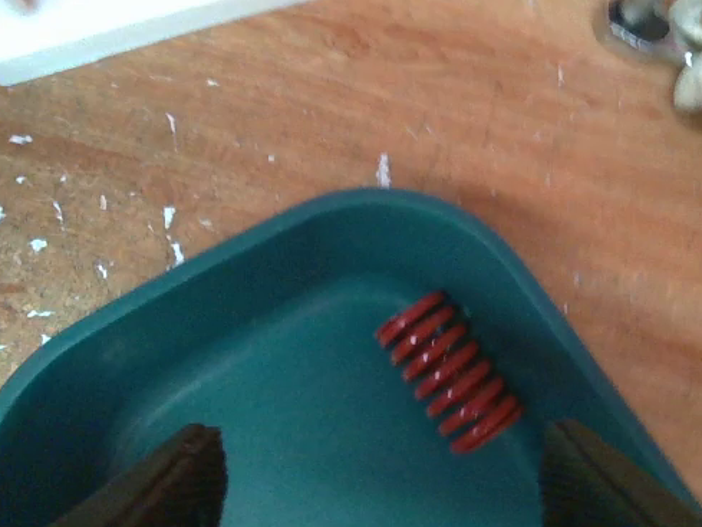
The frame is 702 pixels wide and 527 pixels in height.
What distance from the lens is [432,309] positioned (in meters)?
0.196

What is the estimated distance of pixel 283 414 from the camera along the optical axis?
0.678 feet

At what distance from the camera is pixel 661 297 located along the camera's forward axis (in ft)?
0.751

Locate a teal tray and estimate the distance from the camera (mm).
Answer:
(98, 389), 175 mm

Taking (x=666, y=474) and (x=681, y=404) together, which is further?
(x=681, y=404)

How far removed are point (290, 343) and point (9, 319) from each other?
0.354ft

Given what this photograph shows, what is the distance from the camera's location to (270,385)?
0.210 m

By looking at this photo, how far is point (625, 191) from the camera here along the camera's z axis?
243 mm

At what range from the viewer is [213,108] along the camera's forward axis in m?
0.249

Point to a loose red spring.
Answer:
(451,371)

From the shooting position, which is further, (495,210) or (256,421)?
(495,210)

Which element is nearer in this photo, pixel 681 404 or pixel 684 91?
pixel 681 404

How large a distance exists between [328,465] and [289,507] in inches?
0.75

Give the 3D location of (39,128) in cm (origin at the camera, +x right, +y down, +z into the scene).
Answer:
(-13.3, -5.8, 24.3)

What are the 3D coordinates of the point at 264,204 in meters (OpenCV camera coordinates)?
(-0.036, -0.025, 0.236)

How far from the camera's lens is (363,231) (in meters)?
0.179

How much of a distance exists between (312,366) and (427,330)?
0.049m

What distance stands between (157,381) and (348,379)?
68mm

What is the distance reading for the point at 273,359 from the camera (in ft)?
0.697
